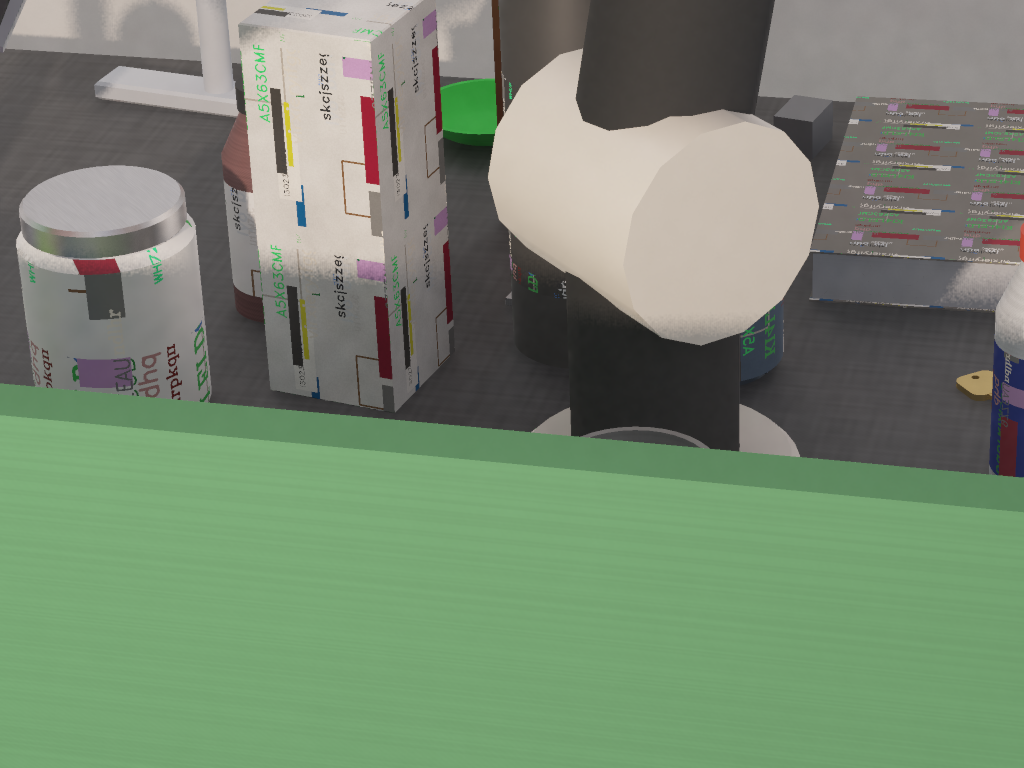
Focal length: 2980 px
Along the viewing direction, how far away is the point at column 762, row 488?
0.89 meters
Along the viewing direction, how far away is the block at pixel column 807, row 123?
1.72 meters
Along the viewing direction, how far away is the point at column 94, row 0?
2.06 meters
Along the viewing direction, how far away is the jar at pixel column 113, row 285?
1.42 meters
Along the viewing direction, how far away is the box at pixel column 349, row 196?
1.43 meters
Along the viewing direction, how far away is the point at column 280, row 442?
0.92 meters
If I'm looking through this camera, how far away is the point at column 710, row 324?
1.28 meters
